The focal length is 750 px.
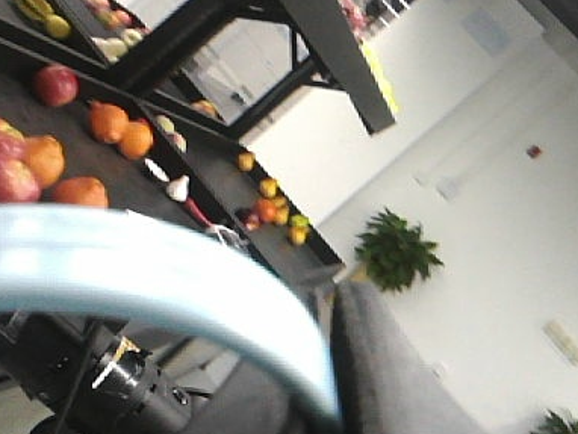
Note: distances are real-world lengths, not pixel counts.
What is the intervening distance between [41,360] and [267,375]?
14.79 inches

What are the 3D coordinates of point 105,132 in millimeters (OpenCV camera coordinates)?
(-450, -208, 1847)

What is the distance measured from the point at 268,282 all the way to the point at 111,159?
1807mm

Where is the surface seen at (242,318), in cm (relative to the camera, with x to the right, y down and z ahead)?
(-0.5, 1.1, 8.6)

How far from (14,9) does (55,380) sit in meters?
1.81

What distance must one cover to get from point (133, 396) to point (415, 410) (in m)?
0.40

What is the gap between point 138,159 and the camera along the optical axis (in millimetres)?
2023

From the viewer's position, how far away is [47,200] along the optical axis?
128.4cm

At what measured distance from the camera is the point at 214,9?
6.883 feet

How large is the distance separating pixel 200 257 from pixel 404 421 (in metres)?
0.03

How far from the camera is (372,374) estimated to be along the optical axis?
0.295 ft

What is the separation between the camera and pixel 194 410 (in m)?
0.50

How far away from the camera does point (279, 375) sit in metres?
0.09

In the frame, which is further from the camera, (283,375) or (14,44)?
(14,44)

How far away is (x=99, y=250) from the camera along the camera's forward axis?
0.08 meters

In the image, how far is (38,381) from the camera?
0.44 metres

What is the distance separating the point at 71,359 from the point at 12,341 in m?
0.03

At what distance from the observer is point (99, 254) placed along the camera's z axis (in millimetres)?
77

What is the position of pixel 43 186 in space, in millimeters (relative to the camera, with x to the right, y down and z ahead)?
(-418, -53, 1302)

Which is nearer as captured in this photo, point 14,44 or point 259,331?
point 259,331
